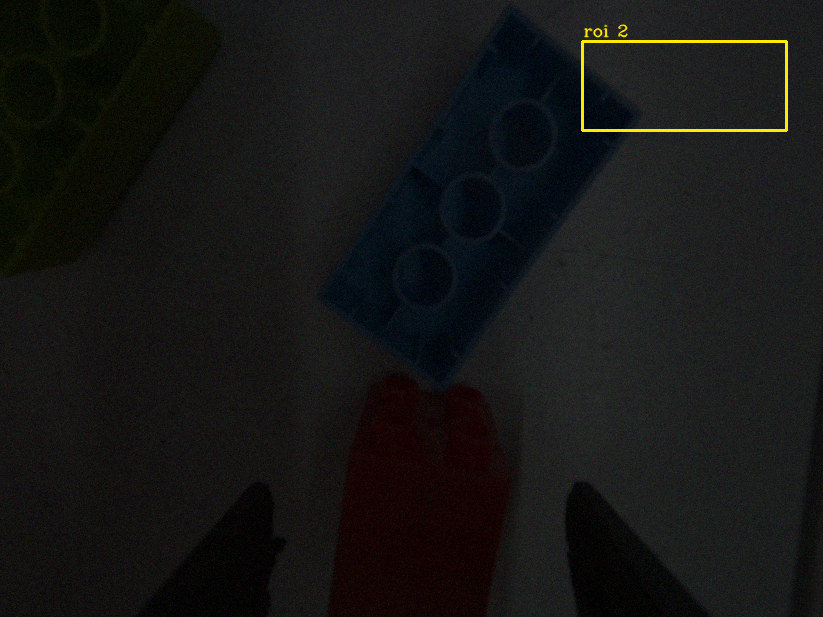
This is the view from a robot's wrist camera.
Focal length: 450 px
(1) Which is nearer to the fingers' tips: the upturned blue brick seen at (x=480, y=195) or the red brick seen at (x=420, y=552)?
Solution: the red brick
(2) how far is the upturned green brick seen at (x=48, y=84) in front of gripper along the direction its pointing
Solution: 3.6 cm
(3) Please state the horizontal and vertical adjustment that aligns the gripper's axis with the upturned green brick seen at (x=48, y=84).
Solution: 7.4 cm left and 7.6 cm up
